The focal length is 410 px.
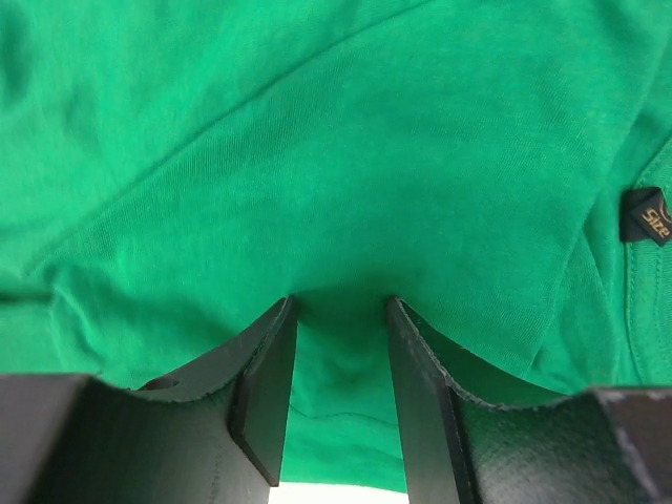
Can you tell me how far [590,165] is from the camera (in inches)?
4.82

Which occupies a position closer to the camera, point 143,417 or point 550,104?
point 143,417

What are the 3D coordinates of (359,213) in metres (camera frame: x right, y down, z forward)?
(0.005, -0.015, 0.135)

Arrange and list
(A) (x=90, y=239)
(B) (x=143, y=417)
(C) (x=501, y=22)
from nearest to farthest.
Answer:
(B) (x=143, y=417)
(C) (x=501, y=22)
(A) (x=90, y=239)

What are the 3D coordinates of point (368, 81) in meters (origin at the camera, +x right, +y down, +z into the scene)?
(0.007, -0.054, 0.124)

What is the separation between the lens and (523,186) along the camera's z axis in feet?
0.41

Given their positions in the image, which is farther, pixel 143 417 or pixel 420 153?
pixel 420 153

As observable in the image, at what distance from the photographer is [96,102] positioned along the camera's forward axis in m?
0.14

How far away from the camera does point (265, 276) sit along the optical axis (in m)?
0.15

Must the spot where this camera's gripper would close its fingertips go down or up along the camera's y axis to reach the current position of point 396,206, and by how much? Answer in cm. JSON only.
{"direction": "up", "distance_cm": 3.5}

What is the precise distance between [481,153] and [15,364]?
0.22 m

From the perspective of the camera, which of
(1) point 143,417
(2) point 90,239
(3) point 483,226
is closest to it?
(1) point 143,417

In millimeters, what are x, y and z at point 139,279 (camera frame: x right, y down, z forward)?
(-79, 8, 158)

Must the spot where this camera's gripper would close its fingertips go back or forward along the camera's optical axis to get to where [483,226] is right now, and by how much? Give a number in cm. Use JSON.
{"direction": "back", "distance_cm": 1.9}

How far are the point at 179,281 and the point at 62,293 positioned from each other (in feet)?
0.18

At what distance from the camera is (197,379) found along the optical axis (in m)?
0.08

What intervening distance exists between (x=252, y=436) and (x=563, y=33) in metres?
0.13

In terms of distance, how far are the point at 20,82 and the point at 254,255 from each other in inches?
3.69

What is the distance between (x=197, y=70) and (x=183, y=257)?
64 millimetres

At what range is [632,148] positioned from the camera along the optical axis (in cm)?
12.6

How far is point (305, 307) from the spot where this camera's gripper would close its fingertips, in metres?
0.01

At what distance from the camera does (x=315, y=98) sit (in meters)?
0.13

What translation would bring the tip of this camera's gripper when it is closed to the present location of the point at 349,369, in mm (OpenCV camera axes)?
(3, 25, 11)

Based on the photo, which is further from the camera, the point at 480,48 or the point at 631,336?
the point at 631,336

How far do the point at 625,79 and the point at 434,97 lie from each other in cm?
5.5

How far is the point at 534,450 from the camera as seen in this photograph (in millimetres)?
43

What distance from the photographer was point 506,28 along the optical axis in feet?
0.36
